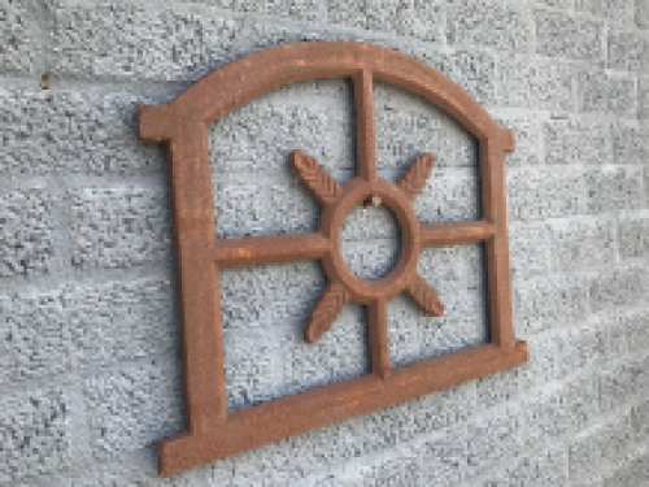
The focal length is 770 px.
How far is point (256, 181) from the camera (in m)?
0.95
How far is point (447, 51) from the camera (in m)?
1.14
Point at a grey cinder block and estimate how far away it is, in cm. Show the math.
Location: (121, 320)
Edges: (70, 326), (171, 313)
Apparent size = √((171 − 70)² + (326 − 313)²) = 102 px
Real size ≈ 11.2 cm
Depth = focal length × real size / apparent size = 770 × 11.2 / 102 = 84.5 cm
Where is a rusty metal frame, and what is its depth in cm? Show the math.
Location: (321, 244)
Edges: (262, 443), (375, 46)
Apparent size = √((375 − 262)² + (443 − 46)²) = 413 px
Real size ≈ 51.0 cm
Depth = focal length × real size / apparent size = 770 × 51.0 / 413 = 95.1 cm
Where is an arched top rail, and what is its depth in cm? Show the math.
Location: (308, 69)
Edges: (139, 111), (508, 131)
Apparent size = √((508 − 139)² + (131 − 111)²) = 370 px
Real size ≈ 45.3 cm
Depth = focal length × real size / apparent size = 770 × 45.3 / 370 = 94.3 cm
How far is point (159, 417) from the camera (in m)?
0.87
